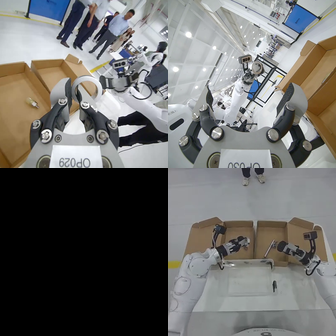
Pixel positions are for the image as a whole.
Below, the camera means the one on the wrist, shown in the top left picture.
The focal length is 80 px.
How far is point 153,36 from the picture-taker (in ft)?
15.697

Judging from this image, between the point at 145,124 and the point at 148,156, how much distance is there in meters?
1.596

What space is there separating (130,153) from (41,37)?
3.169 metres

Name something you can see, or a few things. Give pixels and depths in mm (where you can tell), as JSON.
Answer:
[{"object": "metal ring", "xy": [86, 78]}, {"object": "small fitting", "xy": [32, 103], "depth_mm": 277}]

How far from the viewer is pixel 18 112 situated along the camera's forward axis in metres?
0.244

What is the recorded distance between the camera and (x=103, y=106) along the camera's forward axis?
1.847 ft

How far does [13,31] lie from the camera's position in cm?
129.7

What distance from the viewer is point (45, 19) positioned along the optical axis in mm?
2438

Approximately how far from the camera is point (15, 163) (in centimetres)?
16.3

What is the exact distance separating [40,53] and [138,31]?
6.333 metres

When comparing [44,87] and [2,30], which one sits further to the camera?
[2,30]

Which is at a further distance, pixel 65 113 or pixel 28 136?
pixel 28 136

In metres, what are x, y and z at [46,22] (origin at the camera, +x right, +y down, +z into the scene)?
(-1.269, -2.144, 2.430)

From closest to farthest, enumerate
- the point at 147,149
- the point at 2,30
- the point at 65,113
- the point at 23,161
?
the point at 65,113, the point at 23,161, the point at 2,30, the point at 147,149

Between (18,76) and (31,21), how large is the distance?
262.9 cm

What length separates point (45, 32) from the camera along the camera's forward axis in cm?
197.5

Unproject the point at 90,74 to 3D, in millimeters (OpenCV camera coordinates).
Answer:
(59, -83, 706)

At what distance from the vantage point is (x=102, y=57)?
11.436ft
